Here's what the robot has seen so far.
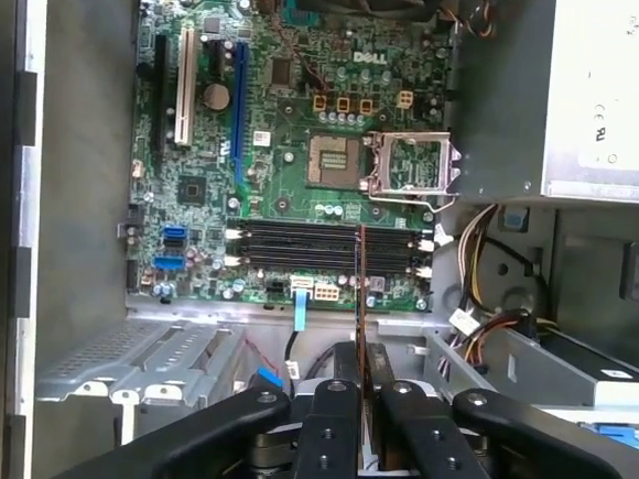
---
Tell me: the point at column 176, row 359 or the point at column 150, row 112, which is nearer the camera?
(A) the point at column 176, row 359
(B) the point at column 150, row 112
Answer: A
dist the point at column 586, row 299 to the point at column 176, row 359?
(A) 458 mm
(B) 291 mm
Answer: B
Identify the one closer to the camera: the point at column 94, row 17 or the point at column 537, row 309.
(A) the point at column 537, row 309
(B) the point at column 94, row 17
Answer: B
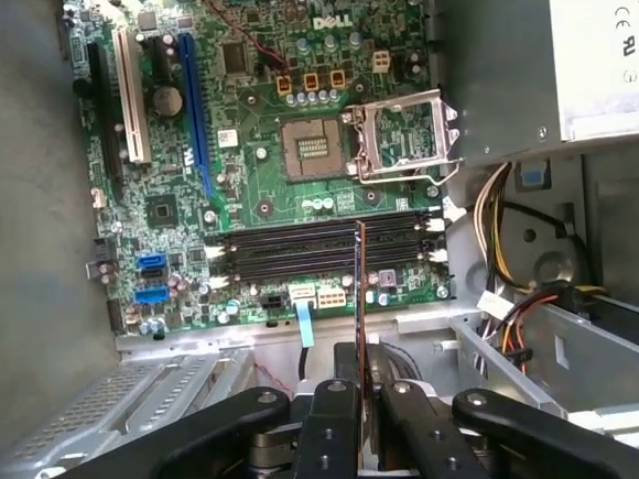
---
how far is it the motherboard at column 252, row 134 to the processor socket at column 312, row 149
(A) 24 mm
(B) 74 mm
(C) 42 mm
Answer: C
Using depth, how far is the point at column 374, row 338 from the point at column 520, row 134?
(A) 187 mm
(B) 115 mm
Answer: A
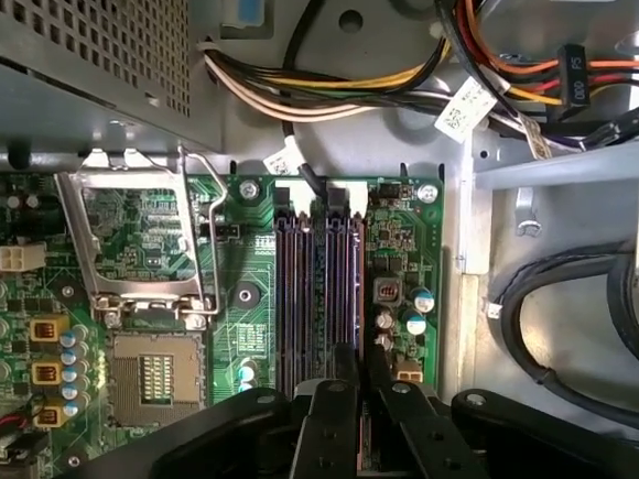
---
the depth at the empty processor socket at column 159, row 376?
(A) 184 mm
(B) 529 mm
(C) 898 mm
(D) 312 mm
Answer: A
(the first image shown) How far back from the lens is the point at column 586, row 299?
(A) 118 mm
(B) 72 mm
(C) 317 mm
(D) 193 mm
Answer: C
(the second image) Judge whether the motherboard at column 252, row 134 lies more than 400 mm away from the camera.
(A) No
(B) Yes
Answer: A
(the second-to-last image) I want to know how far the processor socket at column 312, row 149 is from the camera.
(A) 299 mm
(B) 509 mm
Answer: A
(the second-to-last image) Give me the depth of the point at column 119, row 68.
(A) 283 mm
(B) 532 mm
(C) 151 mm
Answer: A
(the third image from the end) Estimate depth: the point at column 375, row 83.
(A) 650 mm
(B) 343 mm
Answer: B
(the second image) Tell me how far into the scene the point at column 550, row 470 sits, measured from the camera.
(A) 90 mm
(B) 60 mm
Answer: A
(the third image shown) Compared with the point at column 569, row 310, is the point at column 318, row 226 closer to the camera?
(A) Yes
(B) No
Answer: A
